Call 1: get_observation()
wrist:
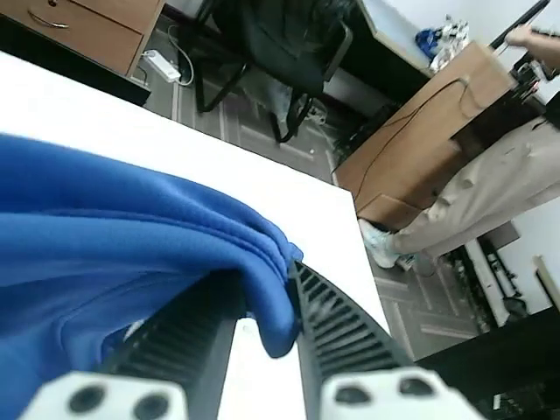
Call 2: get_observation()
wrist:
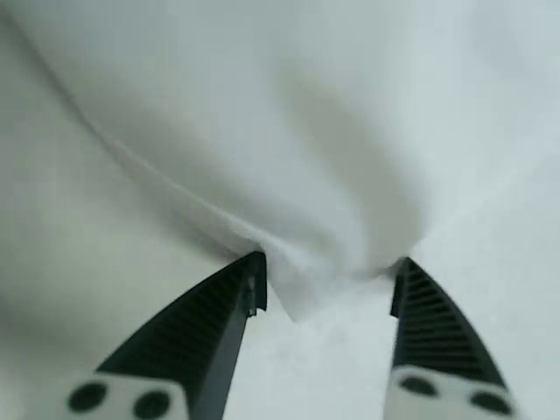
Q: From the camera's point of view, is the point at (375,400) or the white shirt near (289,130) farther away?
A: the point at (375,400)
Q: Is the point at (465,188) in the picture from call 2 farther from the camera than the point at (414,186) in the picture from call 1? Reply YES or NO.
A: NO
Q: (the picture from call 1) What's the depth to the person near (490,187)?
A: 1.51 m
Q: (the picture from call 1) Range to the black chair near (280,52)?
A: 1.74 m
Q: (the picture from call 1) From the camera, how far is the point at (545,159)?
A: 1.34 m
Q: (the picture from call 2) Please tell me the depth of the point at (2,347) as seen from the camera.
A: 0.14 m
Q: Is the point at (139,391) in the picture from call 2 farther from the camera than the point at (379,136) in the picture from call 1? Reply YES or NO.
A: NO
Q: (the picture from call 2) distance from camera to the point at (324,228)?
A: 0.11 m
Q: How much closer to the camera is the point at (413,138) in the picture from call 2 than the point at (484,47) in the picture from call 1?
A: 1.42 m
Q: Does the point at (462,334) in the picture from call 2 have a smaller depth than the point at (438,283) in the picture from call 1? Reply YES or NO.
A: YES
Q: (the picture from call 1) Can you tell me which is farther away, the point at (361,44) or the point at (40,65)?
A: the point at (361,44)
